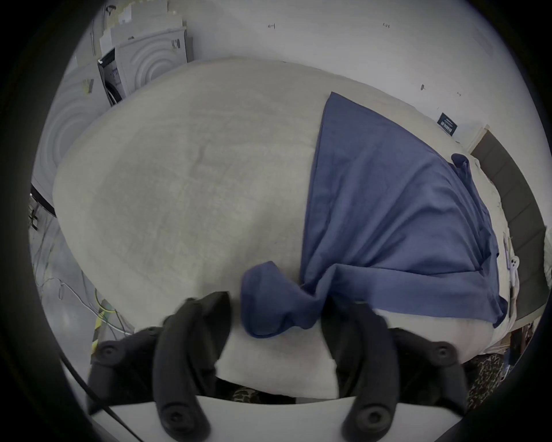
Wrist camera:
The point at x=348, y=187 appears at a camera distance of 160 mm.
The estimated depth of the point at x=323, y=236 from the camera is 133 mm.
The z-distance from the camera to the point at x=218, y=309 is 86 mm.
